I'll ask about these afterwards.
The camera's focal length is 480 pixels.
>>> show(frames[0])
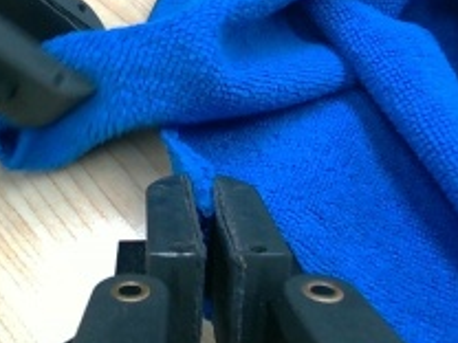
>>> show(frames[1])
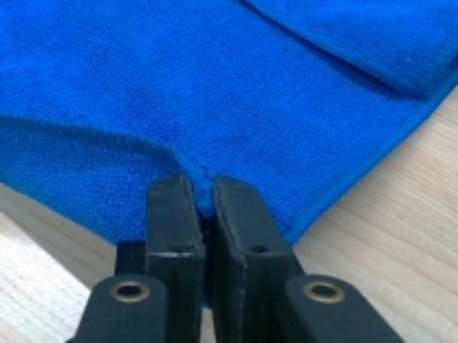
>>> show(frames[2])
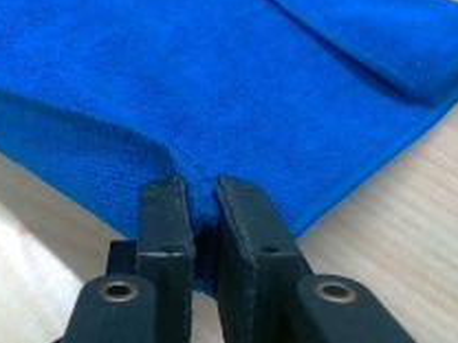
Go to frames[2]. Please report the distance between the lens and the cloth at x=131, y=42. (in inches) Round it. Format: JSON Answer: {"answer_in": 8}
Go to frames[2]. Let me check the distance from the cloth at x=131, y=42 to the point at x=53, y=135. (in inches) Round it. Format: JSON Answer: {"answer_in": 3}
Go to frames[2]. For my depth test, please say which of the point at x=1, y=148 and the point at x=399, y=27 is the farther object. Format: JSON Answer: {"answer": "point at x=399, y=27"}
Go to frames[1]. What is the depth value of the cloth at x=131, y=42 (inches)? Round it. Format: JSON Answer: {"answer_in": 8}
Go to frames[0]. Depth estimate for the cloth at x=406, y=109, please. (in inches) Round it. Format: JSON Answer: {"answer_in": 6}
